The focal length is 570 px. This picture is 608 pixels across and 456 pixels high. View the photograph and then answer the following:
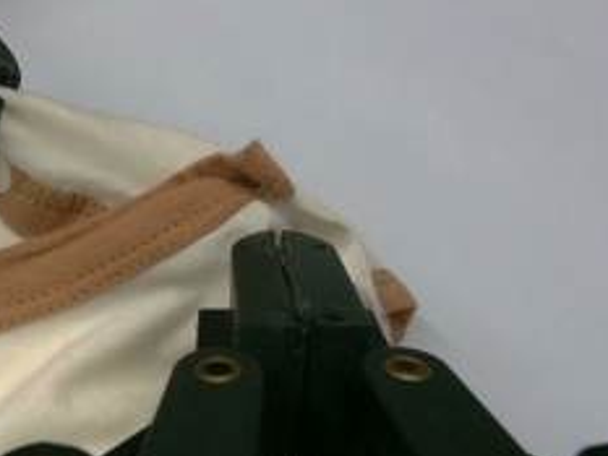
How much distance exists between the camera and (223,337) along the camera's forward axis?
0.288ft

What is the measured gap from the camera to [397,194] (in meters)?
0.21

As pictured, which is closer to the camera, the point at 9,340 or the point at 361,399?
the point at 361,399

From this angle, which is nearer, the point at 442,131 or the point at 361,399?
the point at 361,399

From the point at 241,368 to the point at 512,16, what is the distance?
0.806ft

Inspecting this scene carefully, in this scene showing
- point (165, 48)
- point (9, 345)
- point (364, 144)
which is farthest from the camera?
point (165, 48)

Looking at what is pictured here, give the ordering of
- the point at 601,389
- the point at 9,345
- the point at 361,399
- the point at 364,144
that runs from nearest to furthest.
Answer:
the point at 361,399 < the point at 9,345 < the point at 601,389 < the point at 364,144

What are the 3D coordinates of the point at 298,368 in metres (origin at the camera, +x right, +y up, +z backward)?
(-0.001, -0.019, -0.078)

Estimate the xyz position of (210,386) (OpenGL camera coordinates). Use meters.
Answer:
(-0.011, -0.019, -0.066)

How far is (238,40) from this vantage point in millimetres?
248

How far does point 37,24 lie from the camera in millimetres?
246

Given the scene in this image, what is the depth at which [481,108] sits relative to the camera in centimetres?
23.3

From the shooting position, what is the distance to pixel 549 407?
16.8 cm

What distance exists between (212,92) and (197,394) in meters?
0.18

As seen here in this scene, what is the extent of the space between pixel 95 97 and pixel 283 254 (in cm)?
16.1

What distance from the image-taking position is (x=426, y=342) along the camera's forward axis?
0.577 ft

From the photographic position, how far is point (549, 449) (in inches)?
6.36

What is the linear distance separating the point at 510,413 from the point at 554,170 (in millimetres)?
94

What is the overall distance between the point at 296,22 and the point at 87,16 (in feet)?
0.31

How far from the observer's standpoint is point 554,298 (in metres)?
0.19

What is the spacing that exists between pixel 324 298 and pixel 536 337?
11.9 cm

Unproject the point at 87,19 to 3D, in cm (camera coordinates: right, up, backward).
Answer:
(-9.9, 9.5, -25.0)

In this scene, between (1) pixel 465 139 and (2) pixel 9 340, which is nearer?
(2) pixel 9 340
